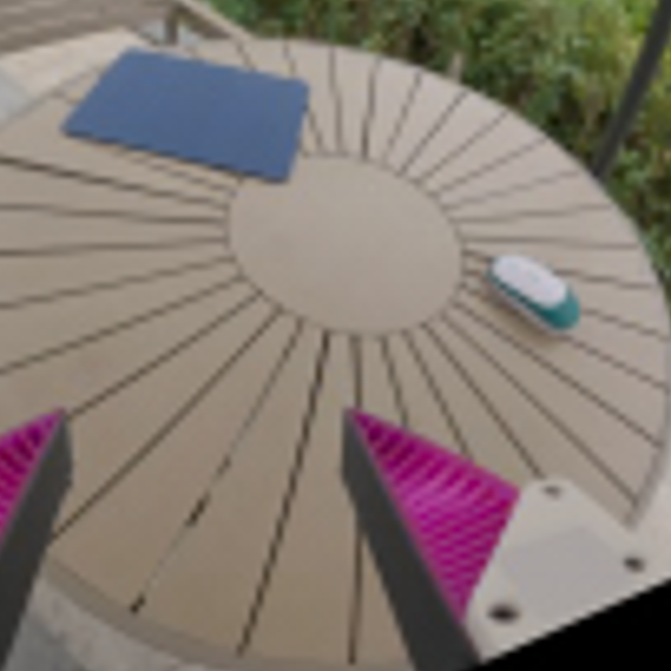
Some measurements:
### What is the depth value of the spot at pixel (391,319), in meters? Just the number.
0.501

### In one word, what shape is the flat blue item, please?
Rectangular

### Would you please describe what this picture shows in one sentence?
A gripper with pink ridged pads reaches over a round beige slatted outdoor table holding a flat blue mat-like item and a small white and teal object, with green plants behind.

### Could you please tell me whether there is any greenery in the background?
Yes, there is.

